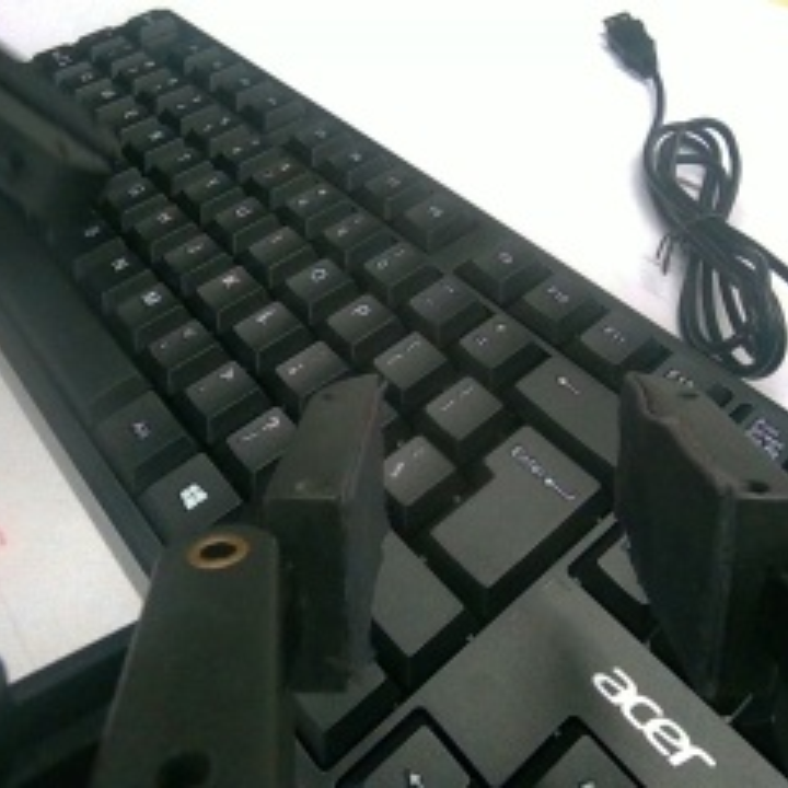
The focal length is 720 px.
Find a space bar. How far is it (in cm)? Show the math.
Pixel: (100, 382)
Edge pixels: (13, 319), (66, 280)
Size in pixels = √((66 - 13)² + (319 - 280)²) = 66 px
Physical size ≈ 1.7 cm
Distance = focal length × physical size / size in pixels = 720 × 1.7 / 66 = 18.5 cm
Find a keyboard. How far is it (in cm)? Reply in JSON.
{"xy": [274, 267], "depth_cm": 19.2}
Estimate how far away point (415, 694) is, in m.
0.12
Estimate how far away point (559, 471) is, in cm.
14.8
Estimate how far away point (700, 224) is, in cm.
21.4
